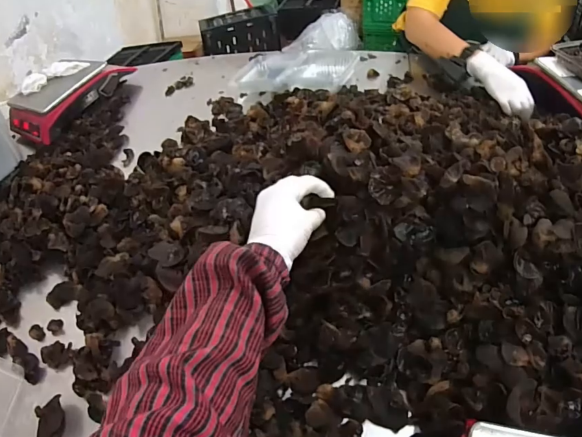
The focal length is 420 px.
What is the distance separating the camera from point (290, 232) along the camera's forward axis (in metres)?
0.41

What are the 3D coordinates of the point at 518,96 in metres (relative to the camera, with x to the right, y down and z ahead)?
(0.430, -0.260, 0.723)

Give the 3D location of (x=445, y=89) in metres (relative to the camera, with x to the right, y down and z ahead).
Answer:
(0.318, -0.291, 0.843)

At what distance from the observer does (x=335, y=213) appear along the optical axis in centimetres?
48.1

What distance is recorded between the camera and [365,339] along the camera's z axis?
460 millimetres

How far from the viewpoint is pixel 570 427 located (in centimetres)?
33.0

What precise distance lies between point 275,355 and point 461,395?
0.21 metres

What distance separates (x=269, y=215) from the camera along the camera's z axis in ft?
1.39

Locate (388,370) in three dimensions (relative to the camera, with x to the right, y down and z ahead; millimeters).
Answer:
(109, 172, 446)

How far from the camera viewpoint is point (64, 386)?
1.695 ft

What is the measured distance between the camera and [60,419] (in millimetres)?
464

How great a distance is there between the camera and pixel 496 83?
0.74 m

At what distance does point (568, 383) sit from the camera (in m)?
0.35
